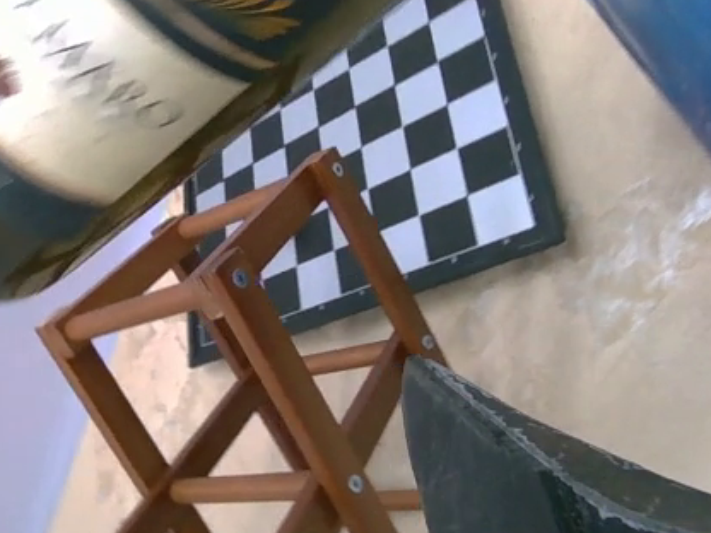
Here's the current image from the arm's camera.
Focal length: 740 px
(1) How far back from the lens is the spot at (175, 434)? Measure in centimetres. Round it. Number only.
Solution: 62
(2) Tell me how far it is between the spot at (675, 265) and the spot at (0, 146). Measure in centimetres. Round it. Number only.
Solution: 37
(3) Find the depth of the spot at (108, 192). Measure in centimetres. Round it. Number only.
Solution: 16
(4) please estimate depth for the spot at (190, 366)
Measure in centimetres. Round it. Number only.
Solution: 61
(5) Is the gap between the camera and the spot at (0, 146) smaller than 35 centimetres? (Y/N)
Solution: Y
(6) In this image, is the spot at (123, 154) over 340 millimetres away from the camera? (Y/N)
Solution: N
